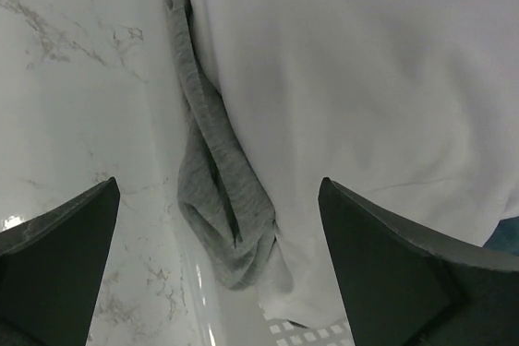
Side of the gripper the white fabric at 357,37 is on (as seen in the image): right
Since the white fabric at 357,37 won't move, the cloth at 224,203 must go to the right in the image to meet it.
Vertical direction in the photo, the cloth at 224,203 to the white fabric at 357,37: up.
